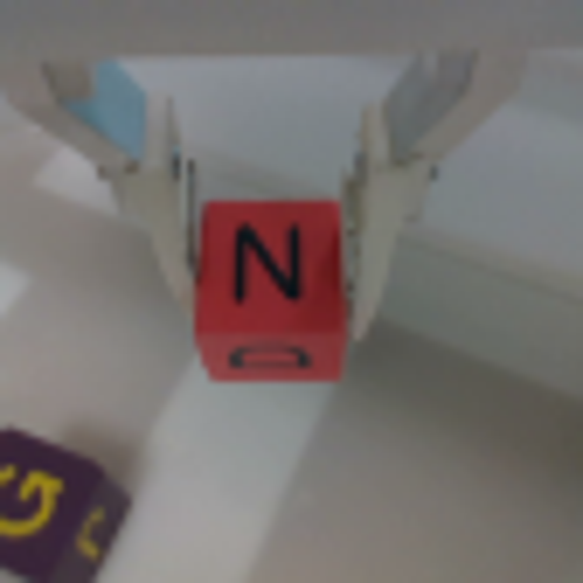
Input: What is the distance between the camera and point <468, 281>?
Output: 27.1 centimeters
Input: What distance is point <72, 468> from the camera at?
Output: 20.1 centimeters
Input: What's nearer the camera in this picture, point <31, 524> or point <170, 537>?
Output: point <31, 524>
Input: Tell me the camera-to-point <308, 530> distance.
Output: 22.4 centimeters
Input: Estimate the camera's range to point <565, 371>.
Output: 24.7 centimeters
